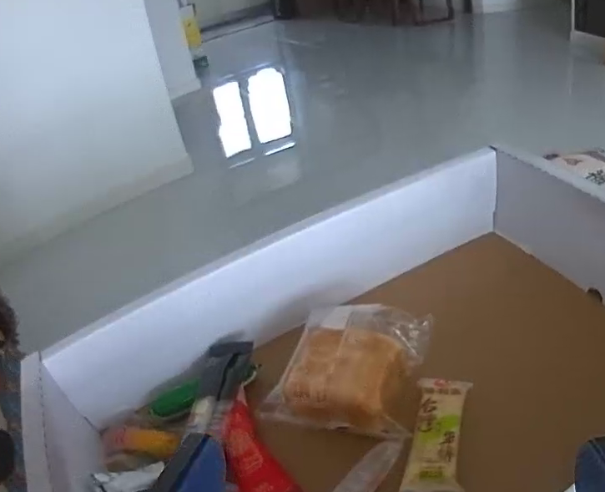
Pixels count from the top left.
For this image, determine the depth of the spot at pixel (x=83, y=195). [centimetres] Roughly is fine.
188 cm

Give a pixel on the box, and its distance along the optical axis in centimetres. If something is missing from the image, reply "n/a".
(x=269, y=259), 42 cm

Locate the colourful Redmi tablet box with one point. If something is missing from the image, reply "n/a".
n/a

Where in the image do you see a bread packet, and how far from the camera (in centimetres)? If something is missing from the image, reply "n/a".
(x=348, y=372), 34 cm

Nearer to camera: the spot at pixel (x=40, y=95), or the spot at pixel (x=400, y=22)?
The spot at pixel (x=40, y=95)

